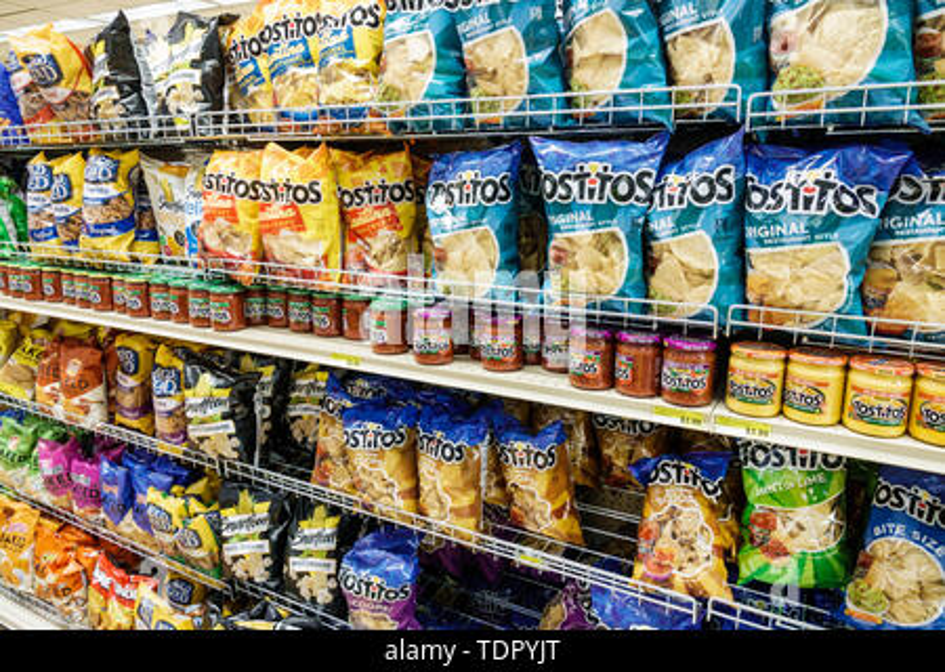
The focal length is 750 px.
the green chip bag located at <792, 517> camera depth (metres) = 1.57
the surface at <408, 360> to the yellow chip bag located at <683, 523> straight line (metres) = 0.73
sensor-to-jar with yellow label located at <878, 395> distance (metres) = 1.36
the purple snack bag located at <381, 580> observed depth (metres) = 1.93
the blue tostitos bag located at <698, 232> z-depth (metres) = 1.50
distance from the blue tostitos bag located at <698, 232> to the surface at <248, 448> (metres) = 1.48
